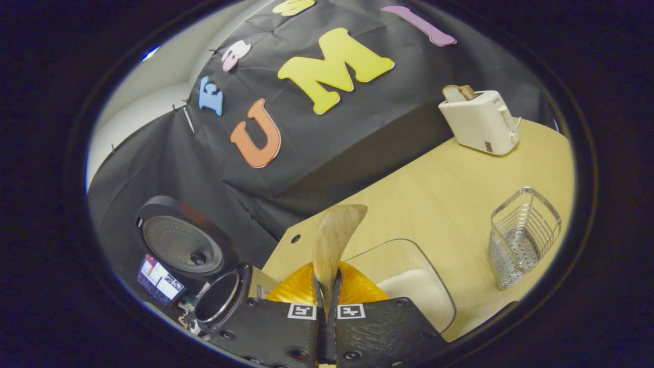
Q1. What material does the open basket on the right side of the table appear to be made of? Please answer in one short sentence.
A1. The basket appears to be made of metal.

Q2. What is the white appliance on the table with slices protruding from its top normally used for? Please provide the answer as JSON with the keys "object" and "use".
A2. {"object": "toaster", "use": "toasting slices of bread"}

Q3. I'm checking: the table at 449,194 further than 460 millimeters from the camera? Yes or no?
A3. no

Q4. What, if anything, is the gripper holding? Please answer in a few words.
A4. A curved wooden utensil

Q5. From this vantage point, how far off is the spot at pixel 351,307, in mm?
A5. 66

